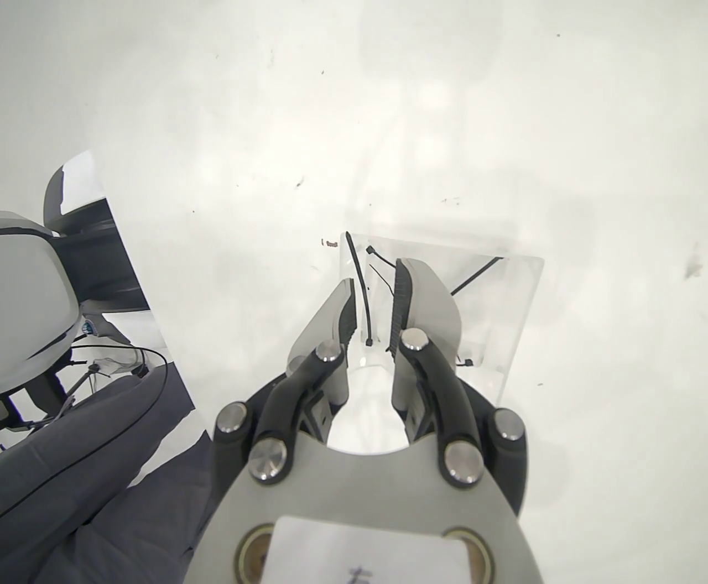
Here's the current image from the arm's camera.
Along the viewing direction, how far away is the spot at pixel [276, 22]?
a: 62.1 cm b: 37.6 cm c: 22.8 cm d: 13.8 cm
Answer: d: 13.8 cm
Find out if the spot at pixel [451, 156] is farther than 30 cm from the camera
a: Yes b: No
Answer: b: No
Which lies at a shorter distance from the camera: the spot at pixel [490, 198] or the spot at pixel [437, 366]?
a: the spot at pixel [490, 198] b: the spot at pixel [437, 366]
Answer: b: the spot at pixel [437, 366]
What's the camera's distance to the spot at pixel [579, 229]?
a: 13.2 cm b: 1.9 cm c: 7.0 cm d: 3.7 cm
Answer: a: 13.2 cm
